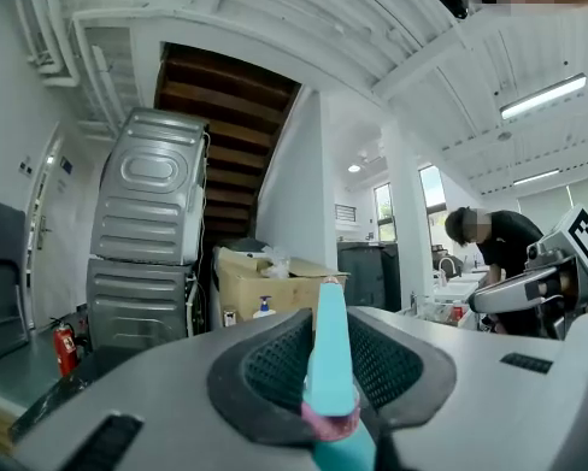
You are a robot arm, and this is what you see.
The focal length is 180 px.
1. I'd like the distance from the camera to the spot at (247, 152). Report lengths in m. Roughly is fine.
about 1.91 m
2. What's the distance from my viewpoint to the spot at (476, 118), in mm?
about 1437 mm
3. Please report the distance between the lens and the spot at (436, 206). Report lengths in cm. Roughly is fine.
about 359 cm
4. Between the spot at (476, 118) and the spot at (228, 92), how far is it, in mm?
about 3117 mm
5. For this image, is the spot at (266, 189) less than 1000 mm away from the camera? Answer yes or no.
no
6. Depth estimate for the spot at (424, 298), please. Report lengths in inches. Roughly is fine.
about 42 in
